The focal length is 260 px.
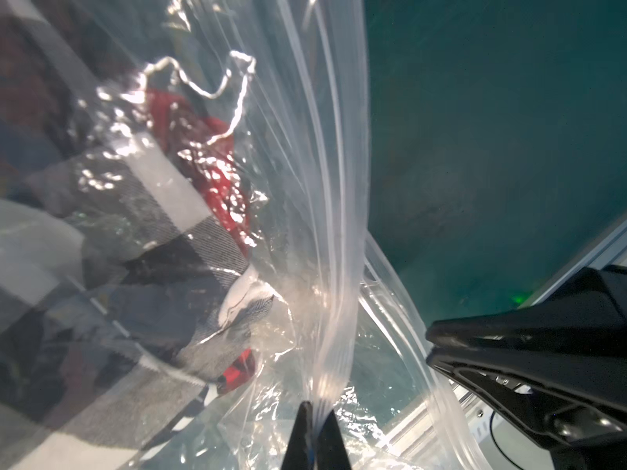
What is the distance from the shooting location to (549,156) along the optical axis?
0.925 feet

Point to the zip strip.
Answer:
[347, 203]

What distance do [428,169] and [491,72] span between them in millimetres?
97

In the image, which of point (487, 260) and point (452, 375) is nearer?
point (452, 375)

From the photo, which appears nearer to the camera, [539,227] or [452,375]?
[452,375]

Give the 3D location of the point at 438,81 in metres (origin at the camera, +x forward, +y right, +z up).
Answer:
(0.213, 0.102, 0.116)

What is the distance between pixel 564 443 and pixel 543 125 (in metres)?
0.271

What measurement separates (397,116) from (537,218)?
223 mm

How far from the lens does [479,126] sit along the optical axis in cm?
23.8

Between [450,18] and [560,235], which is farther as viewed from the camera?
[560,235]

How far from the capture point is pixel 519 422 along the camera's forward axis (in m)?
0.135

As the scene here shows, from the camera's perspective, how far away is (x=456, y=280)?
274 mm

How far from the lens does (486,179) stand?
256mm

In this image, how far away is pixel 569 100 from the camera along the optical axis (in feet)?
0.895

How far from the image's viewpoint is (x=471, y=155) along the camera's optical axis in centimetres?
24.2

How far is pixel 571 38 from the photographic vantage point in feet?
0.834

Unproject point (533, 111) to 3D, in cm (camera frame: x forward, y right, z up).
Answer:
(25.8, 21.7, 11.4)

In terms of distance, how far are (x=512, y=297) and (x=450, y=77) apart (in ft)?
0.823
